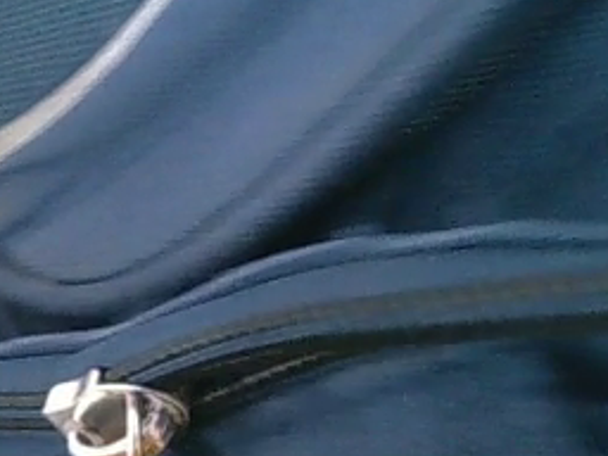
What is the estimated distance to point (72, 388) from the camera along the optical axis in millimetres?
90

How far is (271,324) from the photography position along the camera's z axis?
0.085 metres

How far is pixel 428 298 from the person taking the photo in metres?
0.079

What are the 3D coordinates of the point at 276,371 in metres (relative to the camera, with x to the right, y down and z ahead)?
(-0.003, 0.014, 0.091)

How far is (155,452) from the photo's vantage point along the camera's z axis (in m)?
0.081

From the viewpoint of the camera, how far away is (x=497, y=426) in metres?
0.089

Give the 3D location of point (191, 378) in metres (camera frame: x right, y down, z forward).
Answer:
(-0.011, 0.015, 0.090)

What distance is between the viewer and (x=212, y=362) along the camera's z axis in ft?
0.290

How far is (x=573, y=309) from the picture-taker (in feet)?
0.247

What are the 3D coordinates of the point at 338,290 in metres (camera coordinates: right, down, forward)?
(0.003, 0.006, 0.083)

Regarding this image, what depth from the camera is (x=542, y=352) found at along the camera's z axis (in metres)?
0.090

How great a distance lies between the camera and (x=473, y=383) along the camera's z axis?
0.293 feet
